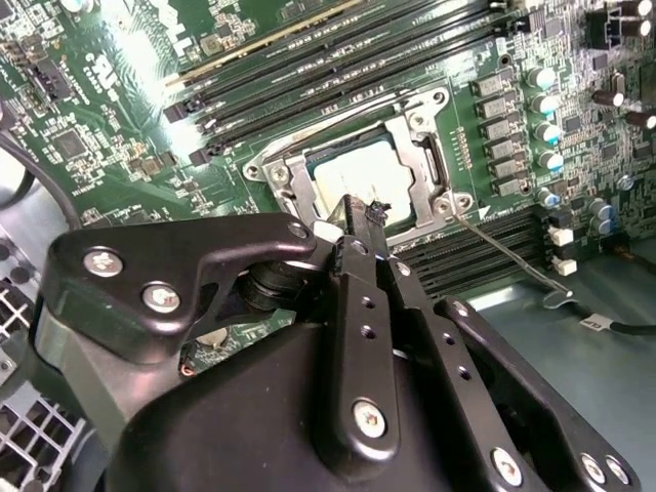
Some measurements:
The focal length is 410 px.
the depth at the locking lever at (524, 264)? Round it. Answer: Roughly 22 cm.
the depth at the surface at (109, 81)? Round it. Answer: Roughly 18 cm.
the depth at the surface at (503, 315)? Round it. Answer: Roughly 23 cm.
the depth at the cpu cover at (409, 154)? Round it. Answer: Roughly 19 cm.
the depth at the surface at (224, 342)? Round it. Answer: Roughly 25 cm.
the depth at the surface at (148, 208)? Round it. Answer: Roughly 21 cm.
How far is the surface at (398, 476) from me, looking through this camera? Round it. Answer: Roughly 6 cm.
